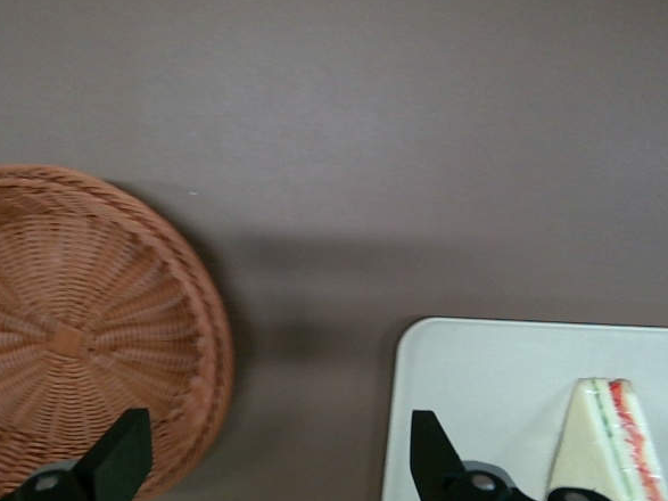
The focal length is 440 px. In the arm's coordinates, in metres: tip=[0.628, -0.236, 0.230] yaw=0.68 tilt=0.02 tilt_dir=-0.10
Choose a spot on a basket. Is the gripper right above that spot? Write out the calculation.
Basket: pixel (88, 315)
Where the gripper would land: (298, 286)
Offset right in the image ≈ -0.180 m
Offset up in the image ≈ -0.020 m
Image right, in the arm's axes = (cos(yaw), sin(yaw)) = (cos(0.68), sin(0.68)) = (0.778, 0.629)
Image up, in the arm's axes = (-sin(yaw), cos(yaw)) = (-0.629, 0.778)
Move = offset right × image right + offset up × image up = -0.180 × (0.778, 0.629) + (-0.020) × (-0.629, 0.778) = (-0.127, -0.129) m
New position = tip + move = (0.628, -0.236) + (-0.127, -0.129) = (0.501, -0.365) m
Length of the move = √((-0.127)² + (-0.129)²) = 0.181 m
Lined up (within 0.02 m)? 0.181 ≥ 0.02, so no
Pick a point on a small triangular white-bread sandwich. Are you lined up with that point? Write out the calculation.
Small triangular white-bread sandwich: pixel (605, 454)
Where the gripper would land: (298, 286)
Offset right in the image ≈ 0.260 m
Offset up in the image ≈ -0.140 m
Image right, in the arm's axes = (cos(yaw), sin(yaw)) = (cos(0.68), sin(0.68)) = (0.778, 0.629)
Image up, in the arm's axes = (-sin(yaw), cos(yaw)) = (-0.629, 0.778)
Move = offset right × image right + offset up × image up = 0.260 × (0.778, 0.629) + (-0.140) × (-0.629, 0.778) = (0.290, 0.055) m
New position = tip + move = (0.628, -0.236) + (0.290, 0.055) = (0.918, -0.181) m
Length of the move = √(0.290² + 0.055²) = 0.295 m
Lined up (within 0.02 m)? 0.295 ≥ 0.02, so no
